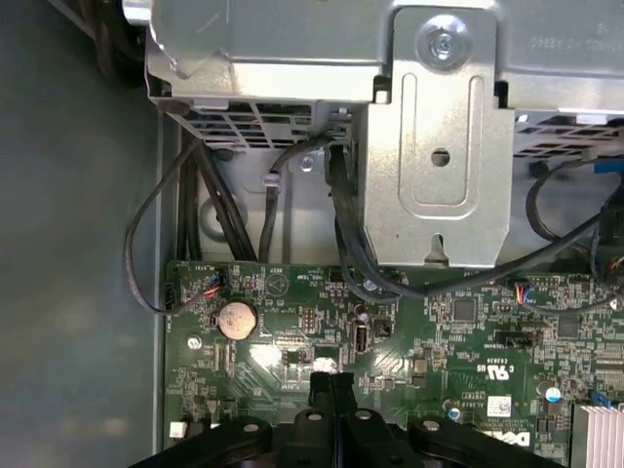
the camera and point 374,343 less than 100 millimeters apart?
A. Yes
B. No
Answer:
B
Camera distance of point 164,123?
A. 419 millimeters
B. 202 millimeters
C. 867 millimeters
D. 1795 millimeters
Answer:
B
I'd like to know which is nearer the camera: point 136,432 or point 482,57.
A. point 482,57
B. point 136,432
Answer:
A
Where along the depth axis is point 67,18, counting from the camera?
A. 125 millimeters
B. 60 millimeters
C. 29 millimeters
Answer:
A
depth of point 120,27
A. 264 millimeters
B. 121 millimeters
C. 574 millimeters
D. 56 millimeters
Answer:
B
If I'm looking through this camera, how far away is point 295,89?
A. 127 millimeters
B. 198 millimeters
C. 310 millimeters
Answer:
A
